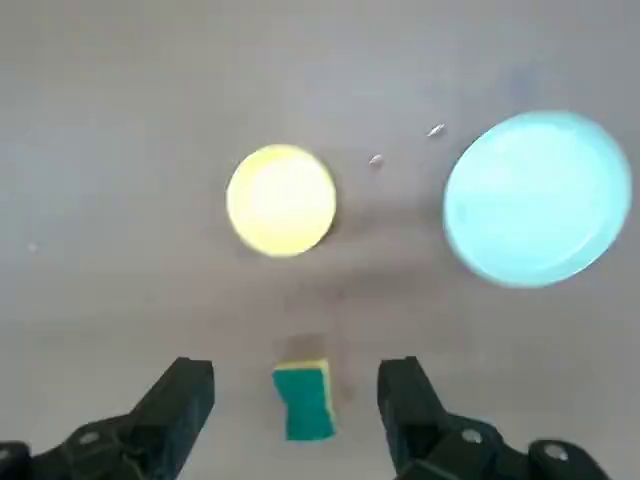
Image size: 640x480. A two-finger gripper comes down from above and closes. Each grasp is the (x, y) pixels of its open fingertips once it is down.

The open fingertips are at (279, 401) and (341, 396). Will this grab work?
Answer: Yes

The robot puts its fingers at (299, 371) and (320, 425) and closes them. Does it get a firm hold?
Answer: No

